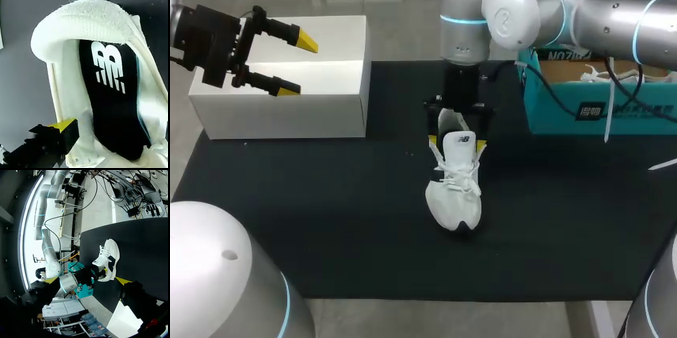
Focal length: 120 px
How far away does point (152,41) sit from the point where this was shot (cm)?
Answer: 13.3 cm
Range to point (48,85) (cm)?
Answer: 20.7 cm
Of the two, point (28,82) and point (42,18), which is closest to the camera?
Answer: point (42,18)
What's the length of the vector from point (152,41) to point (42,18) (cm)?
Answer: 16.3 cm
